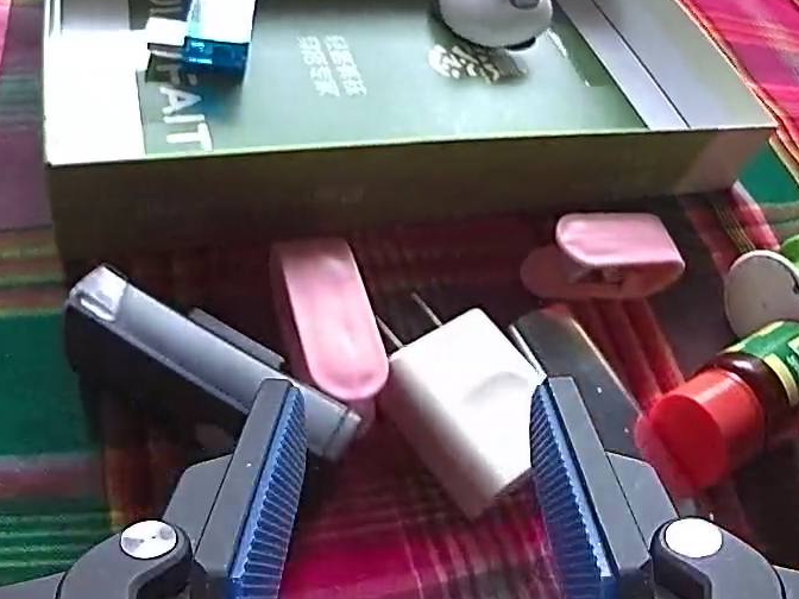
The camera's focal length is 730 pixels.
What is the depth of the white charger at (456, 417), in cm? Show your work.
True size ≈ 3.4 cm
Edges: (414, 451), (528, 361)
Apparent size = √((528 - 414)² + (451 - 361)²) = 145 px
Distance from the camera = focal length · true size / apparent size = 730 · 3.4 / 145 = 17.1 cm
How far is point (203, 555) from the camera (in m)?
0.076
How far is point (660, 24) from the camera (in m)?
0.293
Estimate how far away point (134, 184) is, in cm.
16.2
